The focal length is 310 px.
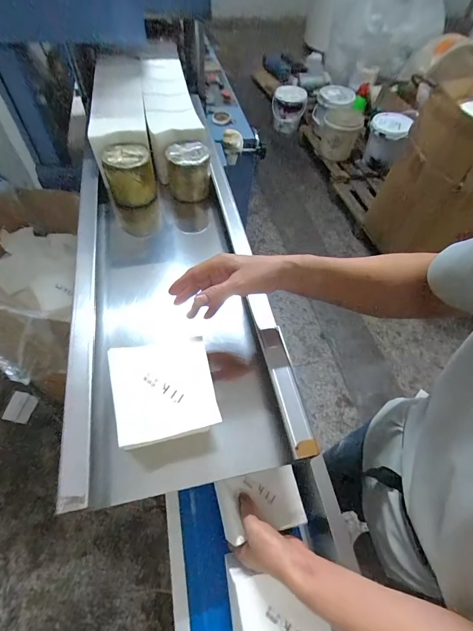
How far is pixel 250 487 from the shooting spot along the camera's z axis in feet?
1.597

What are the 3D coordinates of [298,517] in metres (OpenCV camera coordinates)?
(0.092, 0.301, 0.465)

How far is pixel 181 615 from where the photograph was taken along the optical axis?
47.4 centimetres

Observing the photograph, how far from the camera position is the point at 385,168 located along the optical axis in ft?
7.266

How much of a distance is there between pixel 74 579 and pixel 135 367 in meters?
1.131

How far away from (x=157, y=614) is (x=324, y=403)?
3.161 feet

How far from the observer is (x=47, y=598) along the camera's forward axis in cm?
100.2

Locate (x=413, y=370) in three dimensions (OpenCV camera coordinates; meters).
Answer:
(0.876, 0.275, 1.540)

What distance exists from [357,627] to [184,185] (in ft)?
2.465

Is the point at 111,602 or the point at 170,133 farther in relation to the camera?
the point at 111,602

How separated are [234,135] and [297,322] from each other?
2.951 feet

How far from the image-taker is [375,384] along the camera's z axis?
155.0 centimetres

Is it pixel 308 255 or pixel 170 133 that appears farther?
pixel 170 133

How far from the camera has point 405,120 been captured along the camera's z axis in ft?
7.019

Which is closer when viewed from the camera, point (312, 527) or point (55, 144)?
point (312, 527)

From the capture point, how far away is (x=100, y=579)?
1.048 m

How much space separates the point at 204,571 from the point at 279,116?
268.7cm

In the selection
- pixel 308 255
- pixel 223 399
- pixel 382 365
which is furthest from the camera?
pixel 382 365

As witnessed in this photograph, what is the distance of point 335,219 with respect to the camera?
2.252 meters

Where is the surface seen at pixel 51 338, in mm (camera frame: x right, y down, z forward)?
(-437, 54, 735)

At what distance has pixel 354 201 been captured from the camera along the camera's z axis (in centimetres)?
190.7

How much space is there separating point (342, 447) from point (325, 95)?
88.40 inches

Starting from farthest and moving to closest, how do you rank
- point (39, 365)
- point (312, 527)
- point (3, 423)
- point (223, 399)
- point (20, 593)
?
point (3, 423) > point (20, 593) > point (39, 365) > point (223, 399) > point (312, 527)
